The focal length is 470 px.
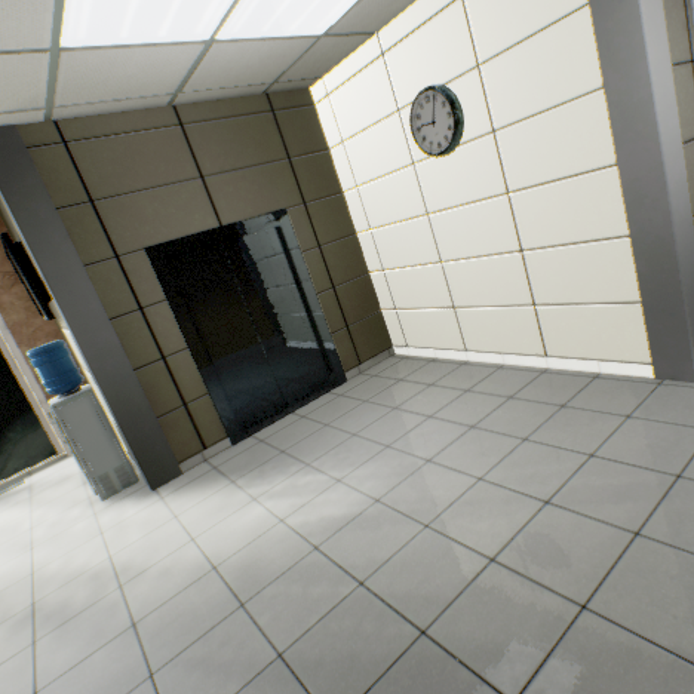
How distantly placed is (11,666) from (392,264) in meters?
4.47

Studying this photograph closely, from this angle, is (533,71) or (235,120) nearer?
(533,71)

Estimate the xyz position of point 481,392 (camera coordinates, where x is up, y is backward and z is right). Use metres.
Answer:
(-0.40, -4.22, 1.24)

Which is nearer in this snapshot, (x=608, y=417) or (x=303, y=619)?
(x=303, y=619)

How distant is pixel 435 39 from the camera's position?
3777mm

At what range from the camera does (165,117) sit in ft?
15.1

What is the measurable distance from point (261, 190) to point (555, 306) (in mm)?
3223

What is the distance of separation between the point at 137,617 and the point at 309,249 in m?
3.74

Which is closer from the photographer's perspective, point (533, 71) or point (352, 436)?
point (533, 71)

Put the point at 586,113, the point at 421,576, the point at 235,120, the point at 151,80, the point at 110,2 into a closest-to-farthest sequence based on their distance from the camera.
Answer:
the point at 421,576
the point at 110,2
the point at 586,113
the point at 151,80
the point at 235,120

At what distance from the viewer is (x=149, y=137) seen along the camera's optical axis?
4526 mm

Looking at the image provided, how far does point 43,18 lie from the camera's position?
8.76ft

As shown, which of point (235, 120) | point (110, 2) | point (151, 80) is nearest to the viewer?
point (110, 2)

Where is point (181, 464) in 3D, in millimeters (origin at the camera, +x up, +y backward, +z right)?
(-1132, -4820, -1569)

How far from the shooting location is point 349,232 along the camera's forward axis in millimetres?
5706

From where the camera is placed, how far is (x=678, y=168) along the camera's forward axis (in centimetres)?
287

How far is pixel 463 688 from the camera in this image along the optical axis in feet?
6.08

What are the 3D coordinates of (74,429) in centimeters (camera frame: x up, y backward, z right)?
(-75, -468, -248)

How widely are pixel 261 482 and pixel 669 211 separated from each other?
3636mm

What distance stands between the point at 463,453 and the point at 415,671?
1620 millimetres

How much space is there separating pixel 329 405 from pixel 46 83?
3567mm

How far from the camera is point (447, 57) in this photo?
375cm

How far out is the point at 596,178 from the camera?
125 inches
